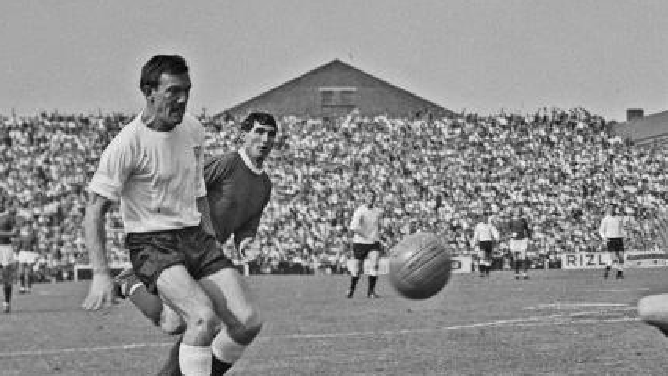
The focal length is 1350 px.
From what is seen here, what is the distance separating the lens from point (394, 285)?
968cm

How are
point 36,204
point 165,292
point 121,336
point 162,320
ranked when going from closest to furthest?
1. point 165,292
2. point 162,320
3. point 121,336
4. point 36,204

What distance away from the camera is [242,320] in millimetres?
7845

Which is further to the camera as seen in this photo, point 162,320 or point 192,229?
point 162,320

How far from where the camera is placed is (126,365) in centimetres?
1233

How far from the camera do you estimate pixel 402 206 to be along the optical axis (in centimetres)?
5202

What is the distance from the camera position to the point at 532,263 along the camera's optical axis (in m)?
51.1

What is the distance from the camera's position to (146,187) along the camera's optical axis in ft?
25.8

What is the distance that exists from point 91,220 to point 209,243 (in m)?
0.78

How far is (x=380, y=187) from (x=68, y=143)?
1208cm

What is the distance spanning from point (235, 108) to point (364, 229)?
172 feet

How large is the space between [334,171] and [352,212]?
3490 mm

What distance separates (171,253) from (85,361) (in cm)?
544

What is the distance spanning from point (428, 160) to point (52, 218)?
51.1ft

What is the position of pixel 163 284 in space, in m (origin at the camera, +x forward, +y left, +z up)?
(7.74, 0.96, -0.55)

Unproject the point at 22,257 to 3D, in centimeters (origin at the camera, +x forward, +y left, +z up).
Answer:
(3371, 761, -172)

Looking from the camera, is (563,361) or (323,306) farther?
(323,306)

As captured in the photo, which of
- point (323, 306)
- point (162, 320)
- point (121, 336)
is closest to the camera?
point (162, 320)

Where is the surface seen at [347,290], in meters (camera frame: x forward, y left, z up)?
(30.36, -0.30, -2.31)

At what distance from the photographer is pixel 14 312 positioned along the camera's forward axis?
78.1 feet

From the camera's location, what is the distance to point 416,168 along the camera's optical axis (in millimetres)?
54573

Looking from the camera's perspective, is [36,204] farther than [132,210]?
Yes

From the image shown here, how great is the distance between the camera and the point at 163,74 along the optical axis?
7.69 metres
